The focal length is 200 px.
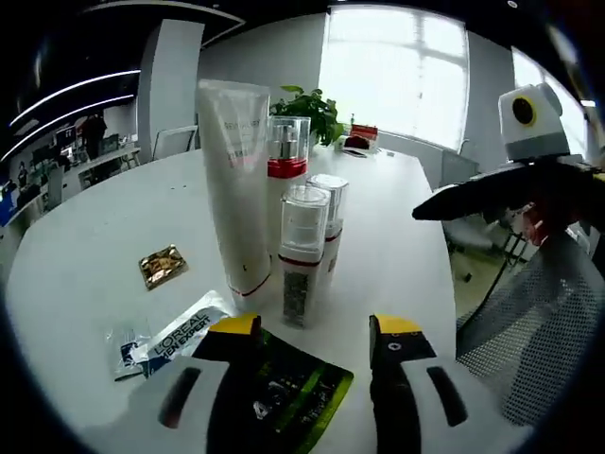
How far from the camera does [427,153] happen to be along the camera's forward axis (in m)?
1.788

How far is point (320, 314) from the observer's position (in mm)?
183

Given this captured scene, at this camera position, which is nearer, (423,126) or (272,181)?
(272,181)

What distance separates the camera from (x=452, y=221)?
4.049 feet

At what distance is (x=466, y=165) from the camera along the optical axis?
118.9 centimetres

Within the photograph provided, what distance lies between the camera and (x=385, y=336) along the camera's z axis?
2.97 inches

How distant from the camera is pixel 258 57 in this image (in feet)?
6.775

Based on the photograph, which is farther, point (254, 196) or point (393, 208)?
point (393, 208)

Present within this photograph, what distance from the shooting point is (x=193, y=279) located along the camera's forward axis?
201 mm

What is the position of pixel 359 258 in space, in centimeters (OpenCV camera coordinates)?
(7.1, 4.4, 26.5)

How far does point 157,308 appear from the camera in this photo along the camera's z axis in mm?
154

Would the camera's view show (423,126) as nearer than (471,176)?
No

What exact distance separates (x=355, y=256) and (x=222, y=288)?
0.576 feet

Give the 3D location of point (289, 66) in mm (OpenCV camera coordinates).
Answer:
(-232, -2097, 2006)

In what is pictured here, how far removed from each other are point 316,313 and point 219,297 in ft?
0.331

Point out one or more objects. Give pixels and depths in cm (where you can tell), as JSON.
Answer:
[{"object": "gold packet", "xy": [162, 266], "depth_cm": 20.5}, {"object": "tall white tube", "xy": [236, 189], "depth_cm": 11.4}, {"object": "red collar", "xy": [287, 169], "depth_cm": 15.1}, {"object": "silver sachet", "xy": [184, 331], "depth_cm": 14.1}, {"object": "small clear packet", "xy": [126, 348]}, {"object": "white table", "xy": [85, 255]}]

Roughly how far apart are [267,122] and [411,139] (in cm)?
225.0

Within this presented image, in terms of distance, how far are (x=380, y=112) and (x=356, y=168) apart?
5.596 feet
